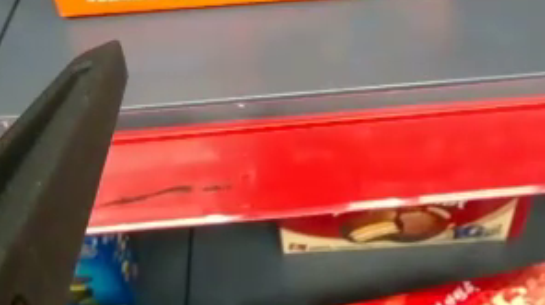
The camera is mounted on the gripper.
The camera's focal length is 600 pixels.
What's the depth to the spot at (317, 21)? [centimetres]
24.7 cm
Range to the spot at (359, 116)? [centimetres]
21.8 cm
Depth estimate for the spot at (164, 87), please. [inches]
9.1 in
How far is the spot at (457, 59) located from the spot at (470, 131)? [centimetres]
2.9 cm
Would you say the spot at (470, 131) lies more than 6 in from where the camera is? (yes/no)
yes
